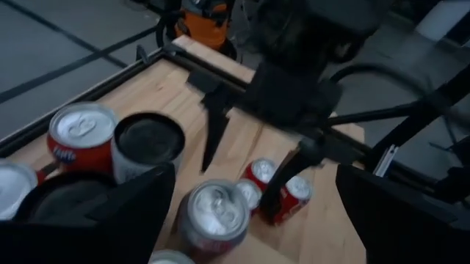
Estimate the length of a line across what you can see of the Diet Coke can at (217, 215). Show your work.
True size ~ 8.0 cm
Opposite edges: (174, 246), (243, 197)
Size in the image = sqrt((243 - 174)**2 + (246 - 197)**2) = 85 px
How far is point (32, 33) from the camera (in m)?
1.861
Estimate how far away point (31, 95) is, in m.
1.480
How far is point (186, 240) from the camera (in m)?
0.196
